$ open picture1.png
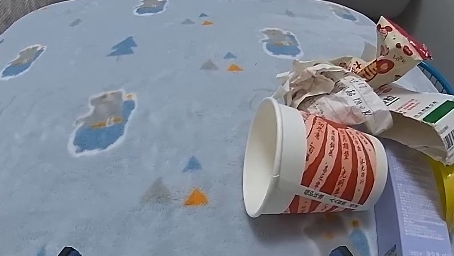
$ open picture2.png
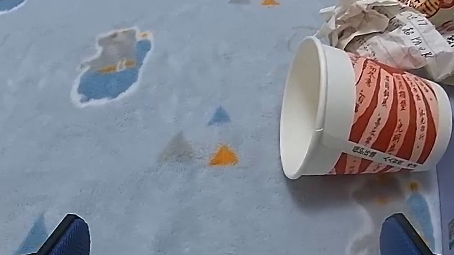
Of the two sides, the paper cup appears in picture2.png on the right.
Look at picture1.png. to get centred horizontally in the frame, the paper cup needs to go left.
